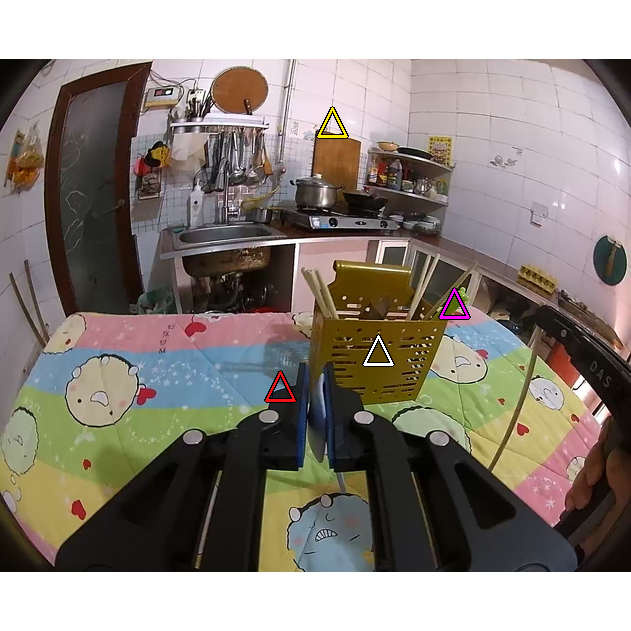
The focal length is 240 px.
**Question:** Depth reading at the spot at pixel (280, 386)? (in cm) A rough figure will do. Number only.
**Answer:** 31

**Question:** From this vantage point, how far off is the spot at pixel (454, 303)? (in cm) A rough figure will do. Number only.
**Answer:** 25

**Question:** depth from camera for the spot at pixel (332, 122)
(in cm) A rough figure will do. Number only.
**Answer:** 143

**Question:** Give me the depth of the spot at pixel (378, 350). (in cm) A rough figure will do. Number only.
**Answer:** 26

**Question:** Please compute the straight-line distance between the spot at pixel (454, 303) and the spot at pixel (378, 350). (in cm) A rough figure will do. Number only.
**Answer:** 10

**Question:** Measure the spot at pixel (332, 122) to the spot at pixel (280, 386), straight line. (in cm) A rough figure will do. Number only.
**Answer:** 188

